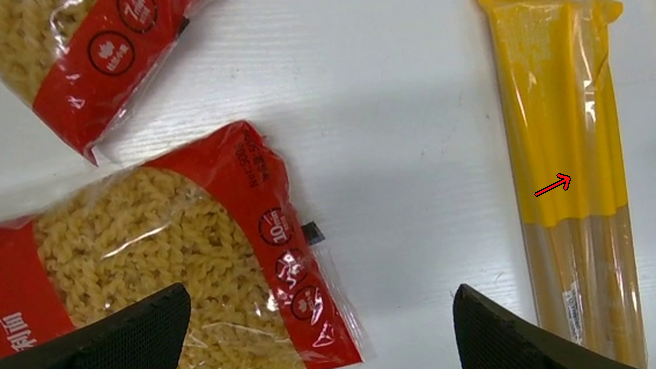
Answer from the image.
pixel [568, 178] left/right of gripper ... right
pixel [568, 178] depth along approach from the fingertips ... 5 inches
